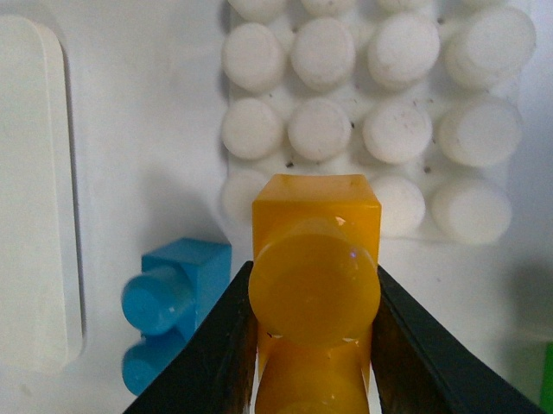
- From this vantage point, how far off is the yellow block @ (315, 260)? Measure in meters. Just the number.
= 0.069
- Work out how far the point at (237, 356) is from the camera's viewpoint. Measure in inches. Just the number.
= 2.6
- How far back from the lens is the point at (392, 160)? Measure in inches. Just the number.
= 5.6
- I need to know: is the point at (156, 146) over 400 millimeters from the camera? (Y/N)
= N
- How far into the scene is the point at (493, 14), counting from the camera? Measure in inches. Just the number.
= 4.9
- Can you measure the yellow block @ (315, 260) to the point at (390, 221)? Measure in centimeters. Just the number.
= 9.1
